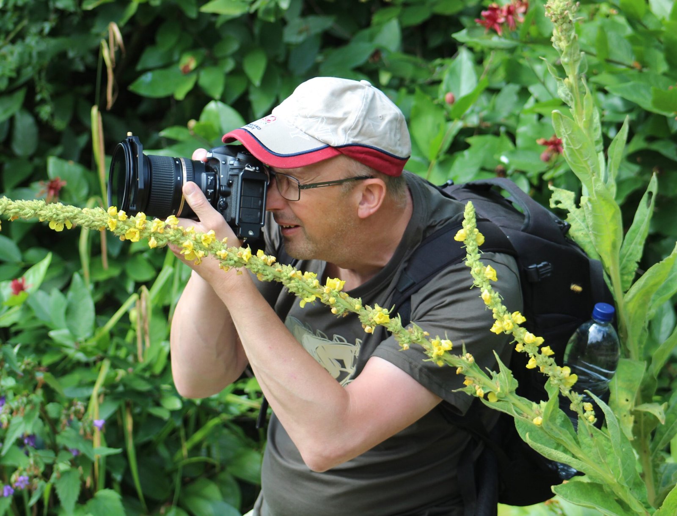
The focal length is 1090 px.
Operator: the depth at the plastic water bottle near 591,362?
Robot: 1.43m from the camera.
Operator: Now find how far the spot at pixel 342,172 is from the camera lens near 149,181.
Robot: I'd say 0.26m.
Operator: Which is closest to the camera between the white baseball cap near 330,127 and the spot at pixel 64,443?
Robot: It's the white baseball cap near 330,127.
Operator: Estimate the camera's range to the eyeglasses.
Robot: About 1.49m.
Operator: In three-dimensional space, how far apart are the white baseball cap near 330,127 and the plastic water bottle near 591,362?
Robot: 0.47m
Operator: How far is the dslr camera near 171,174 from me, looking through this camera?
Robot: 1.45m or so.
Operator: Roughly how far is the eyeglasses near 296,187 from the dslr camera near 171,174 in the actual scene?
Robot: 0.17m
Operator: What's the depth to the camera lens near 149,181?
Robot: Roughly 1.44m.
